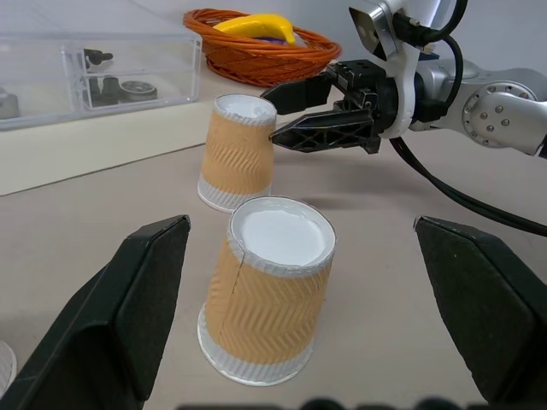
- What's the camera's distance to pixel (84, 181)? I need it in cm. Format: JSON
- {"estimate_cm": 29.3}
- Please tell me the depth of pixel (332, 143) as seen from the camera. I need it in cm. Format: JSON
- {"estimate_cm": 26.8}
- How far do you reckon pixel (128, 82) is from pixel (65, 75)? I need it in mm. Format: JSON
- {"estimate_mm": 67}
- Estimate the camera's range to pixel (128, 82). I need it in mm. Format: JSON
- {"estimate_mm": 395}
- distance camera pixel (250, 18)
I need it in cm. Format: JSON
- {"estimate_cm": 56.1}
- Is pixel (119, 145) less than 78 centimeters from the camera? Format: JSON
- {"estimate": true}
